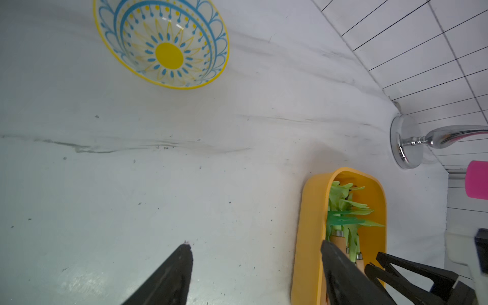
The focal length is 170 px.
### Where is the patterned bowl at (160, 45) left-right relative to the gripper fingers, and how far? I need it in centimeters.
Approximately 11.1 centimeters to the left.

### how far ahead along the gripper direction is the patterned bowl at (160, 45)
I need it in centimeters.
18.5 centimeters from the fingertips.

